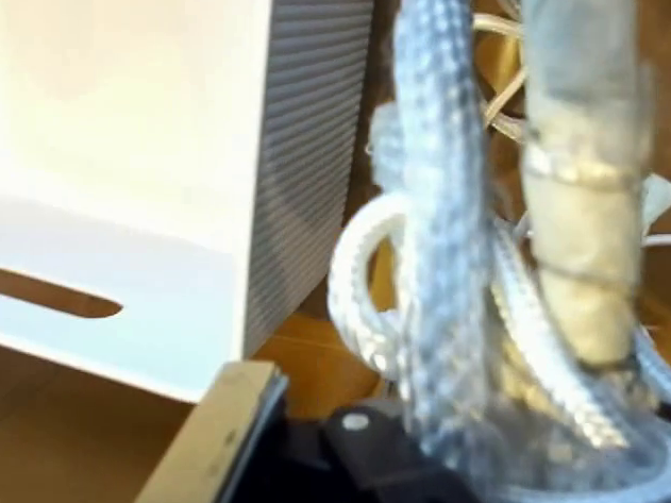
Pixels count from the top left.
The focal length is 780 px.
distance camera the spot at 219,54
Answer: about 48.0 cm
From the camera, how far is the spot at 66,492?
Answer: about 40.1 cm
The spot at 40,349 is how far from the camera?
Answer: about 36.1 cm
